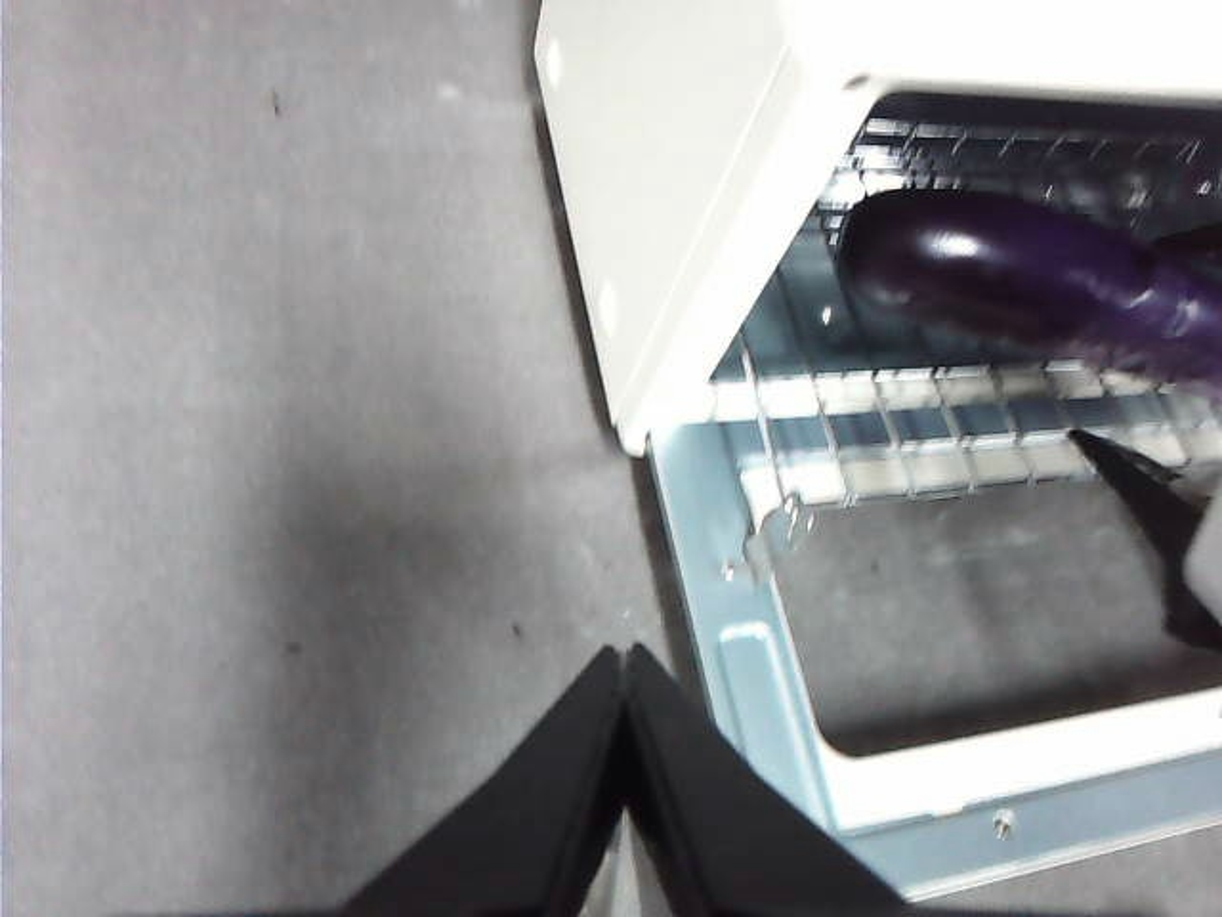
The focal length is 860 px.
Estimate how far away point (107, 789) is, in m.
0.257
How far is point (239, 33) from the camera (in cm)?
40.6
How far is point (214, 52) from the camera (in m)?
0.397
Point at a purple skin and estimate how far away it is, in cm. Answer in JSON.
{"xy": [990, 266], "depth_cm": 24.1}
